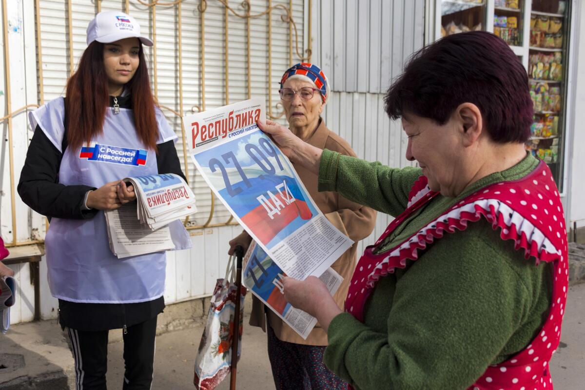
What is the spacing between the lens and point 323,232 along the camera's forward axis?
1774 millimetres

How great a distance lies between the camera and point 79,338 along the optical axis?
7.57 feet

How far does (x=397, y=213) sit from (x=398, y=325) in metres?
0.75

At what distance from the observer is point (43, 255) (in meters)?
3.43

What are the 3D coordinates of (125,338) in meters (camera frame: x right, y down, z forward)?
(-0.75, 0.64, 2.45)

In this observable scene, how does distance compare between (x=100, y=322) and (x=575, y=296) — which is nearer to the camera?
(x=100, y=322)

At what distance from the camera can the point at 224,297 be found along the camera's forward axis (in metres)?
2.42

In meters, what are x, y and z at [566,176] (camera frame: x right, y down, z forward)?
(3.43, -0.24, 6.81)

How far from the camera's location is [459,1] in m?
5.73

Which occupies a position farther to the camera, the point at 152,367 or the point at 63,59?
the point at 63,59

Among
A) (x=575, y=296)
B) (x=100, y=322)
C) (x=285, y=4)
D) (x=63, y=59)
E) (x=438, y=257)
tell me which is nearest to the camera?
(x=438, y=257)

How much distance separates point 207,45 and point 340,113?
1.31m

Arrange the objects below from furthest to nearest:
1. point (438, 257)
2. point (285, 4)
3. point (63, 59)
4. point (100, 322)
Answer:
point (285, 4), point (63, 59), point (100, 322), point (438, 257)

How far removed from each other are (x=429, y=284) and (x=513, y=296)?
0.15 m

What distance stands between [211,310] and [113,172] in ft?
2.42

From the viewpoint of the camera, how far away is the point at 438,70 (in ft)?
3.50

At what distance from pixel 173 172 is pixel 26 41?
1664 mm

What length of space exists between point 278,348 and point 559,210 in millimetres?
1689

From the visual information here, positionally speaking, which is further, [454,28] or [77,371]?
[454,28]

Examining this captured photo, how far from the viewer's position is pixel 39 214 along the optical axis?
11.7ft

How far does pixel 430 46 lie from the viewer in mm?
1130

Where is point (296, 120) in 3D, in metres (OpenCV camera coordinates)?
(0.02, -0.35, 2.57)

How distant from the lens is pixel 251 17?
164 inches
